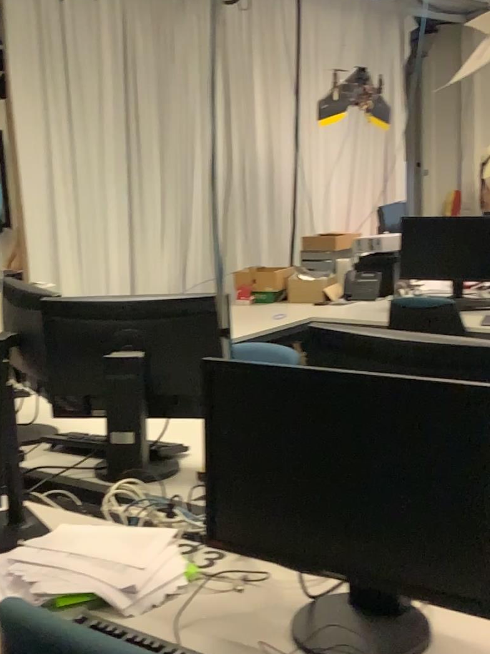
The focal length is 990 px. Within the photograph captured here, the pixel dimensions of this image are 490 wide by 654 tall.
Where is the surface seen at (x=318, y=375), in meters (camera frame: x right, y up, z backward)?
(0.13, -0.08, -1.74)

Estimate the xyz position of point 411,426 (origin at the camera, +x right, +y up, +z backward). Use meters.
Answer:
(0.27, -0.16, -1.63)

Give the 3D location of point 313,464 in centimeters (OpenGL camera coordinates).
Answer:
(12, -24, -174)

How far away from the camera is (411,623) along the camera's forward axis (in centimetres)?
179

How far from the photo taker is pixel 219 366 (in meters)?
1.84

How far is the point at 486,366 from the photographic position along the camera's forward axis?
66.0 inches

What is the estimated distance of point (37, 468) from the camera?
9.02 feet

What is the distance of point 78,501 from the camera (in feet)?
8.34

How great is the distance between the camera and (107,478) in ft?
8.83

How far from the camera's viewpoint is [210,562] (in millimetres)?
2104

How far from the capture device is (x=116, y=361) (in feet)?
9.00

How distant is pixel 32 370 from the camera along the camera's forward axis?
9.42ft
